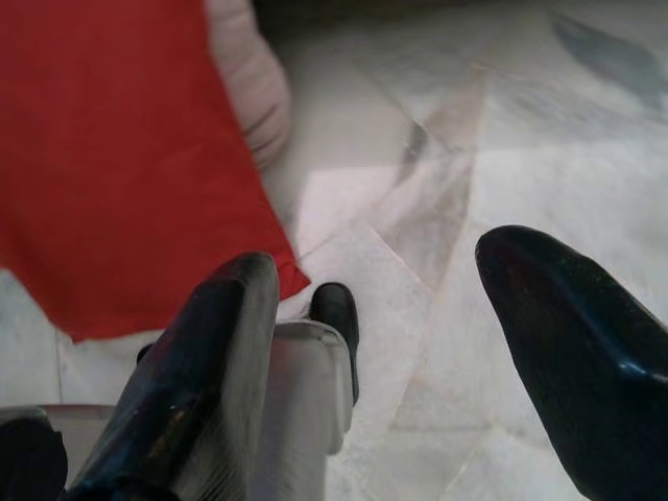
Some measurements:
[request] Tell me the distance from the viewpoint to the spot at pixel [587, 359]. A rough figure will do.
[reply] About 0.06 meters.
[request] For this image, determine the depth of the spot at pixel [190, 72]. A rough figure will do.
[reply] About 0.41 meters.
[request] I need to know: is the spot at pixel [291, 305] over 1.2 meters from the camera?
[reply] No.
